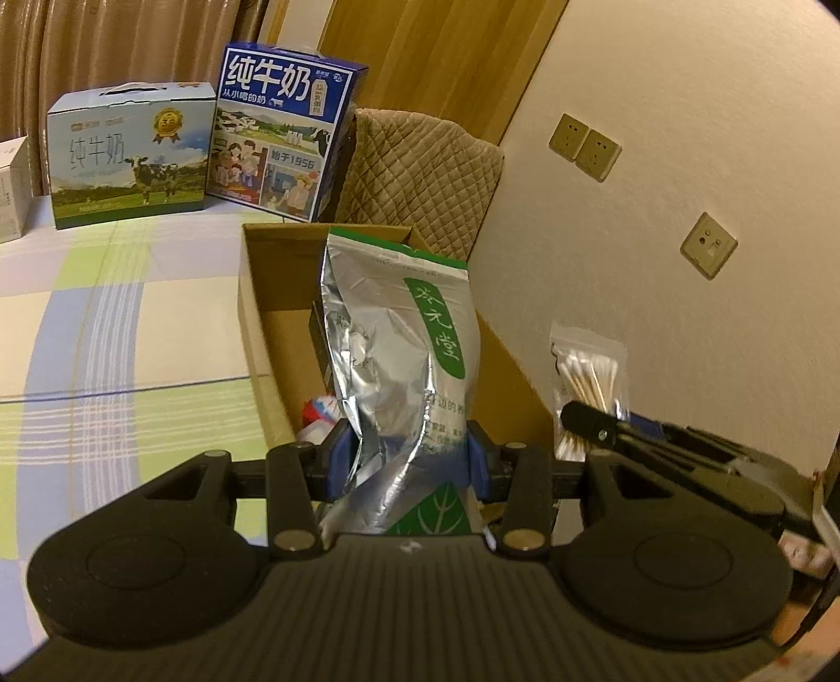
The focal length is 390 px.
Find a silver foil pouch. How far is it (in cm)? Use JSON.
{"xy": [400, 323], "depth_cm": 15.0}
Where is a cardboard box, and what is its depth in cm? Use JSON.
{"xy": [126, 150], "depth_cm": 42.1}
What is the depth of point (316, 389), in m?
0.422
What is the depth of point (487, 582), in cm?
5.0
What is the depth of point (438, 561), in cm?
5.6
